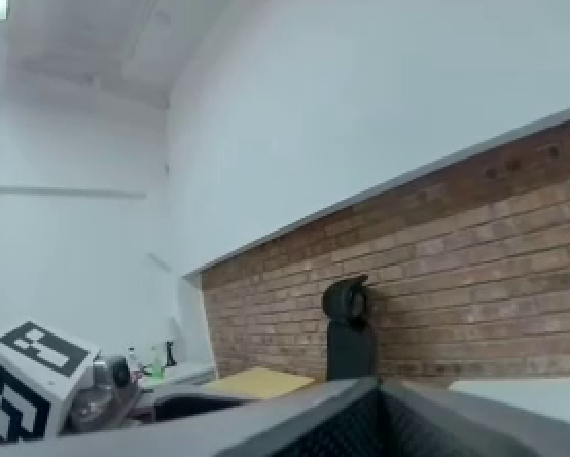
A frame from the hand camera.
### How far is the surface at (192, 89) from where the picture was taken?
Around 87.0 inches

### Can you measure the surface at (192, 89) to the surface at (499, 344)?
Around 92.8 inches

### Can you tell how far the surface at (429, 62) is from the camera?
Around 29.8 inches

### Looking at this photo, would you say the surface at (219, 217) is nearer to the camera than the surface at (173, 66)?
Yes

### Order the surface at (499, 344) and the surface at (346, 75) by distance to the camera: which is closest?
The surface at (499, 344)

